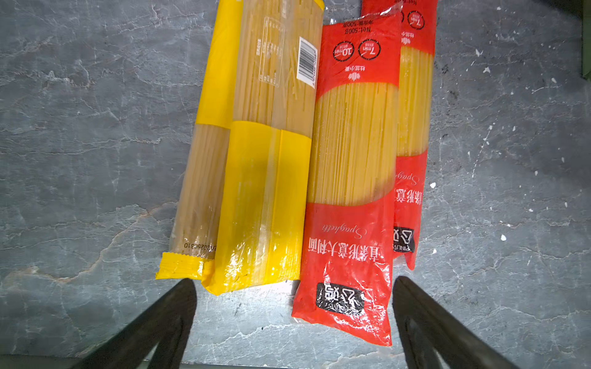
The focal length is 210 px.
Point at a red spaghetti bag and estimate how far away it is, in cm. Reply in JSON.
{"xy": [343, 294], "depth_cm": 17.7}
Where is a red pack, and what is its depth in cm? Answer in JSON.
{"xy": [423, 39], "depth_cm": 22.3}
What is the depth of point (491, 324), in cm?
24.1
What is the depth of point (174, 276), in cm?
16.8
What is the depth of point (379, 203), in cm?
18.5
